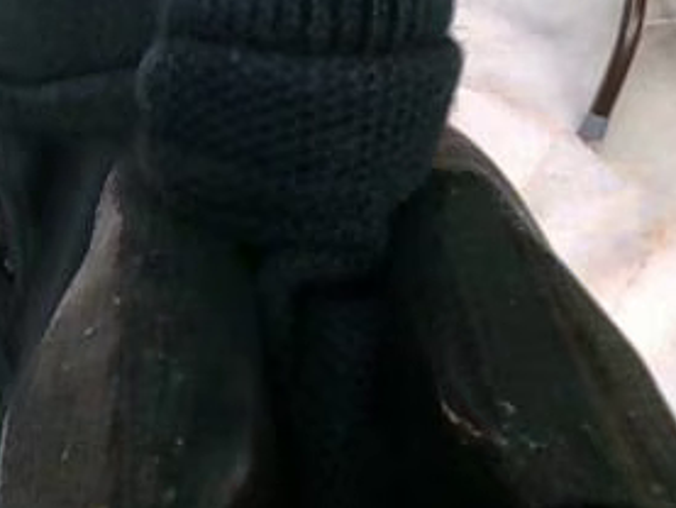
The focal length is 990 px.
Query: How far do you reckon the point at <379, 499> is from the point at <252, 225>? (Unit: centimeters) Return JSON.
Result: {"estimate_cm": 2}
Query: Tell me the distance from the viewpoint to the point at <601, 172>. (Unit: centimeters) Return JSON.
Result: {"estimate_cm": 101}
Query: Taking depth into account, what's the distance between the point at <306, 113> and the point at <530, 260>? (Unit: centimeters) Return JSON.
Result: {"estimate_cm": 2}
Query: For my depth test, please say which of the point at <357, 357> and the point at <511, 91> is the farther object. Return JSON.
Result: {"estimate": "point at <511, 91>"}
